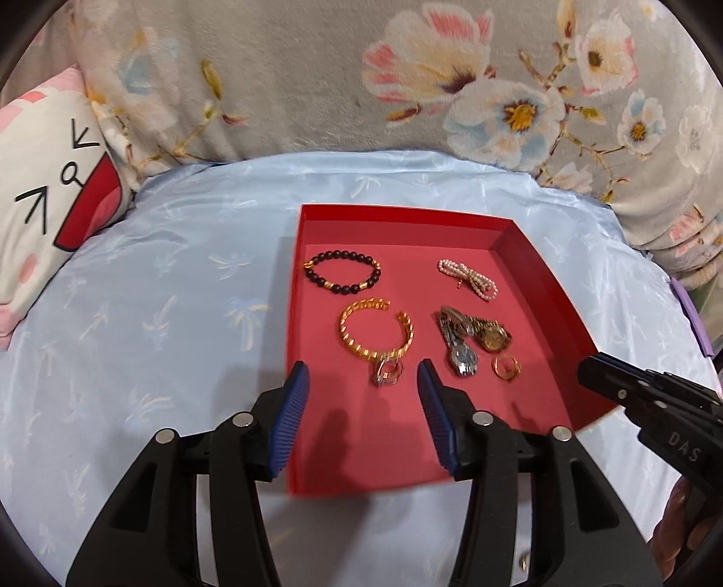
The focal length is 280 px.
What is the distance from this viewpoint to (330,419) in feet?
0.560

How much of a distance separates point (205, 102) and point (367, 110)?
0.811 feet

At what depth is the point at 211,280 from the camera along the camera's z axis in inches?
9.53

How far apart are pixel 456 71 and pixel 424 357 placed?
1.258ft

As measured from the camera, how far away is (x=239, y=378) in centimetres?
18.2

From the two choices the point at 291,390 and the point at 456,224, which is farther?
the point at 456,224

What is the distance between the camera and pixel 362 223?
0.277 m

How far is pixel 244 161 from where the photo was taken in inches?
14.57

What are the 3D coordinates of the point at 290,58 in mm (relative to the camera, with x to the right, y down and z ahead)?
(-95, -314, 265)

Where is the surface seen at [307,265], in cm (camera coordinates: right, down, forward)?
(-5.1, -2.6, 25.8)

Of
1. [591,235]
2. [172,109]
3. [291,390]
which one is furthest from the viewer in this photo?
[591,235]

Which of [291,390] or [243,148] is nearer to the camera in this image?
[291,390]

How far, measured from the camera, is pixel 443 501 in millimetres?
136

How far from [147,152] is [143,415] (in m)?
0.445

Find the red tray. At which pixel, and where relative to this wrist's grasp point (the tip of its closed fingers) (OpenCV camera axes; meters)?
[542,271], offset (0.186, -0.057, 0.111)

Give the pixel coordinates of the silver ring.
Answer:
(388,373)

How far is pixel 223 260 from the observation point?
262 mm

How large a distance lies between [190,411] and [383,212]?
246 millimetres

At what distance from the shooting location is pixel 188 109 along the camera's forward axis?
29.4cm
